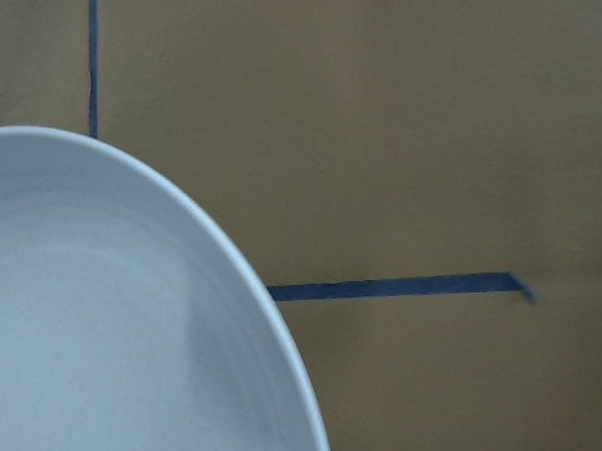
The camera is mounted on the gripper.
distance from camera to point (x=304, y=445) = 0.153 meters
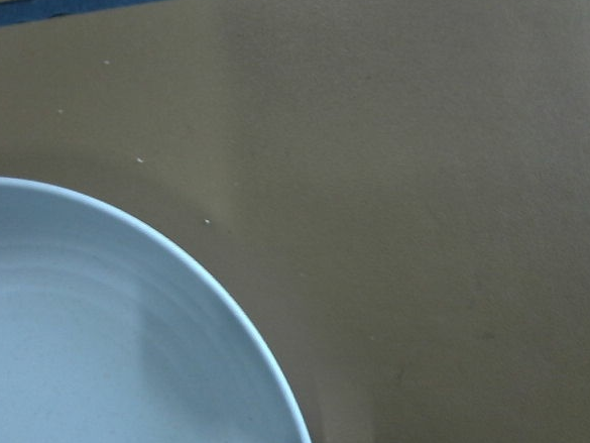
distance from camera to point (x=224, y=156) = 0.173 meters
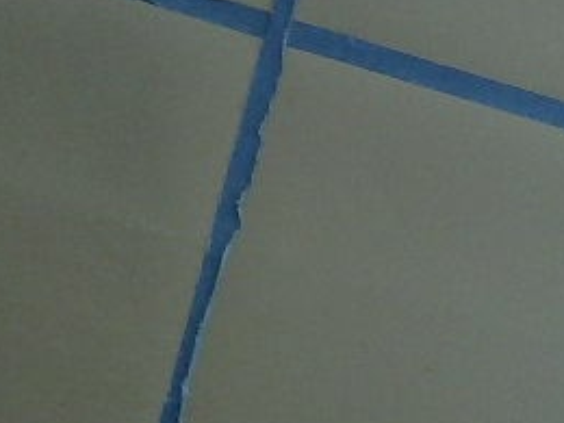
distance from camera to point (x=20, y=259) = 0.353 meters
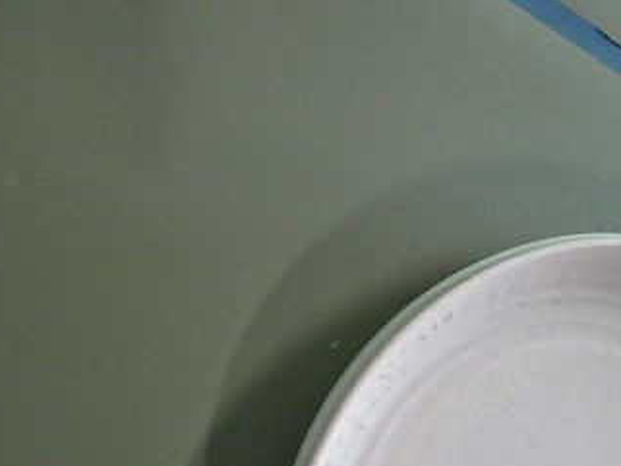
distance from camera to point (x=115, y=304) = 0.280 meters
